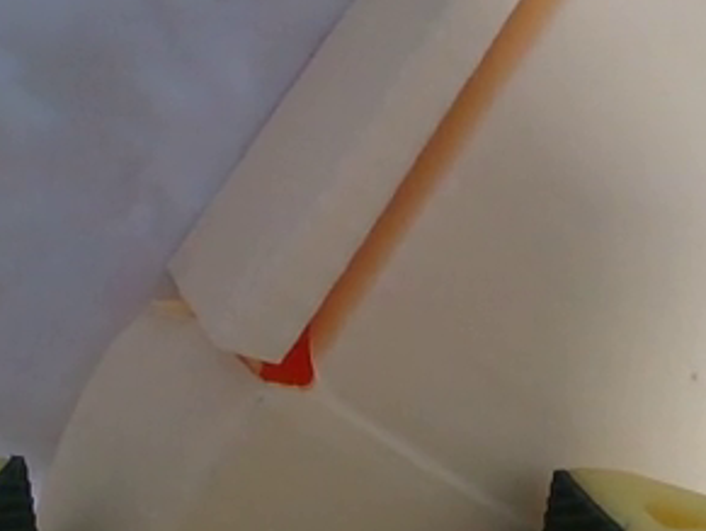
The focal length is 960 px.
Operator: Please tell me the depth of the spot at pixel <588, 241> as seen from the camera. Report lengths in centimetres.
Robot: 9.5 cm
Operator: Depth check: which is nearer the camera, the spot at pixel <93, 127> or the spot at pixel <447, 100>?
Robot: the spot at pixel <447, 100>
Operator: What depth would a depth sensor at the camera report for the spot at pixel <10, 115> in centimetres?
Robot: 11.0 cm
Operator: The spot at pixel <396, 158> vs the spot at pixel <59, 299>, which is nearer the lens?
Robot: the spot at pixel <396, 158>
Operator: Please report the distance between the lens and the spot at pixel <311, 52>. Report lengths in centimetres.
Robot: 12.1 cm
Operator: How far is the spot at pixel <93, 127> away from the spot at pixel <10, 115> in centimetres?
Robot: 1.0 cm
